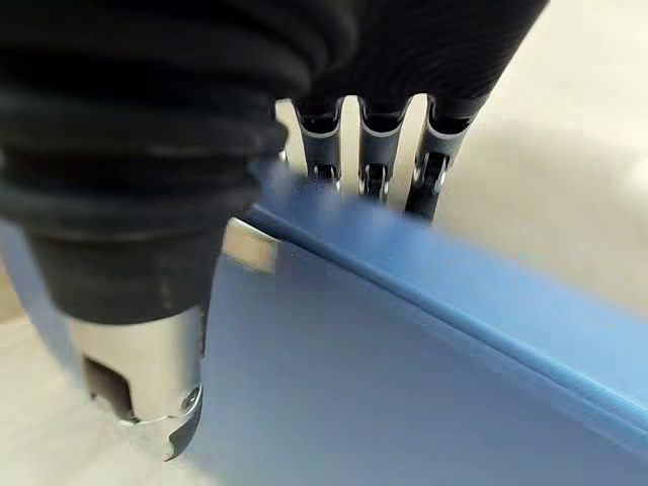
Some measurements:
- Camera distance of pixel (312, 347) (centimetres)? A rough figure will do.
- 12 cm.
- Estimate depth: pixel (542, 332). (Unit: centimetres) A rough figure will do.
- 9 cm.
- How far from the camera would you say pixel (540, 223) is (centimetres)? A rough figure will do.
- 15 cm.
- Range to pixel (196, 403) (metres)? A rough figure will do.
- 0.11 m.
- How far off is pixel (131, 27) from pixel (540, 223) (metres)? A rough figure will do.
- 0.17 m.
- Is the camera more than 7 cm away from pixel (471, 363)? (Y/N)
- Y.
